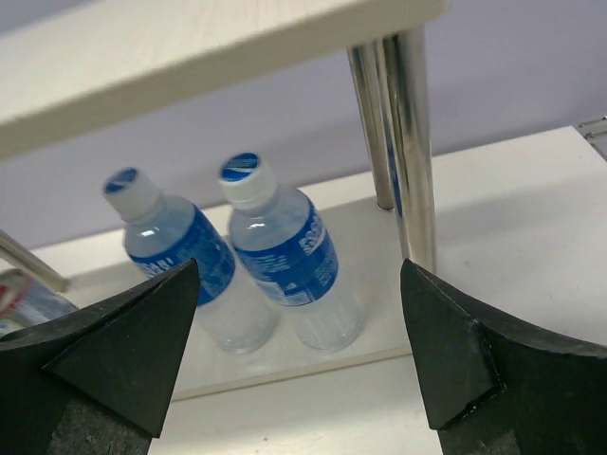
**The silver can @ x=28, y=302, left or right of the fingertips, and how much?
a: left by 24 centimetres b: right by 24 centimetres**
a

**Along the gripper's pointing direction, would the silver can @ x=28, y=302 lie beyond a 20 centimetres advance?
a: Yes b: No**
b

